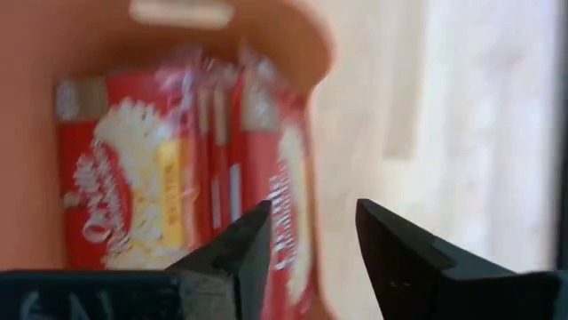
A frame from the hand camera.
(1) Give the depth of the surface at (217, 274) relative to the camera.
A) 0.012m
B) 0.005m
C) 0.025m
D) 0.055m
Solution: D
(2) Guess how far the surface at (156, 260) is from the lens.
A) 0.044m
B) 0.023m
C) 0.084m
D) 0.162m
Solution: D
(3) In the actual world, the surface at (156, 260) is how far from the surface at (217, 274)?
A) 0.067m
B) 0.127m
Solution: B
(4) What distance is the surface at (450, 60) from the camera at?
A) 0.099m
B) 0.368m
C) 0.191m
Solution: B
